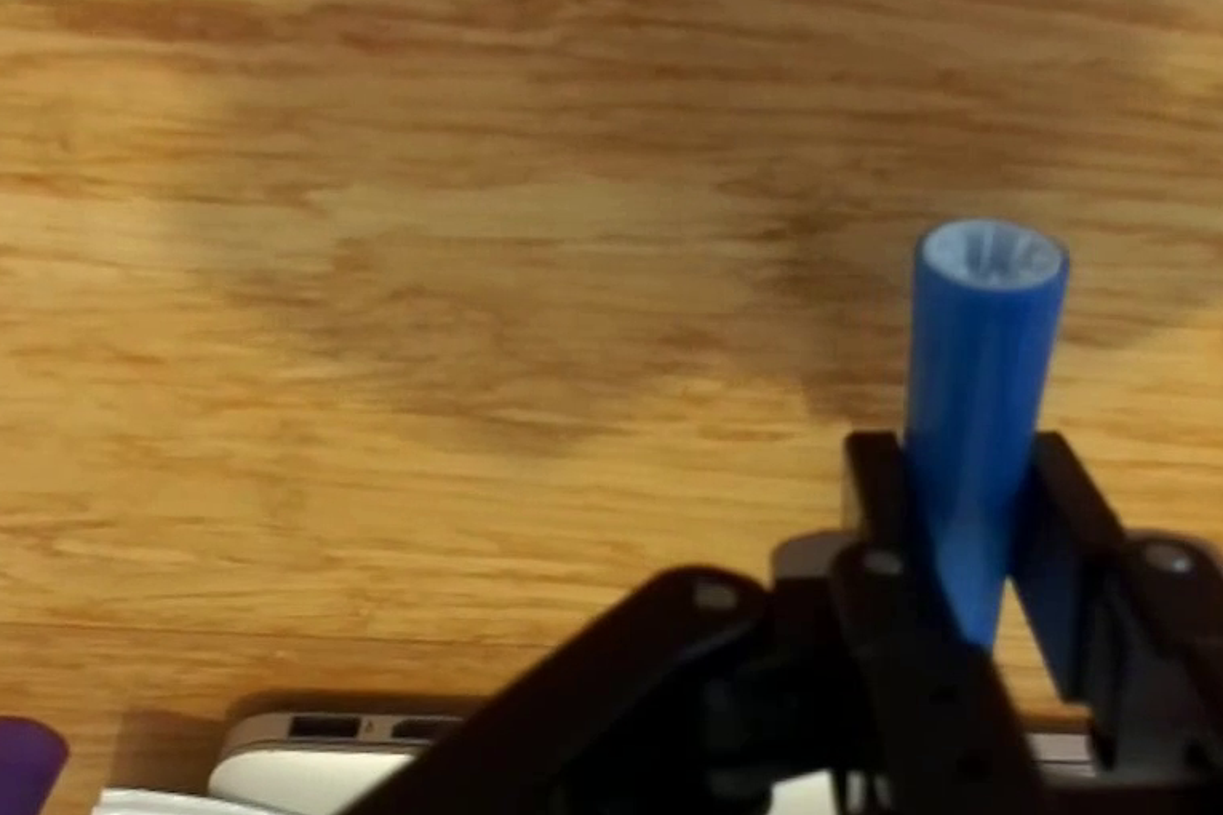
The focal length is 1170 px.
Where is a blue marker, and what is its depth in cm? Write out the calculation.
Position in the image: (988, 266)
Endpoints: (907, 416), (1031, 440)
Size in pixels = √((1031 - 907)² + (440 - 416)²) = 126 px
Physical size ≈ 1.6 cm
Distance = focal length × physical size / size in pixels = 1170 × 1.6 / 126 = 14.9 cm
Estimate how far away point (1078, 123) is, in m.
0.170
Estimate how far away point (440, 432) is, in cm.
19.5
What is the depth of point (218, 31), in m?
0.154
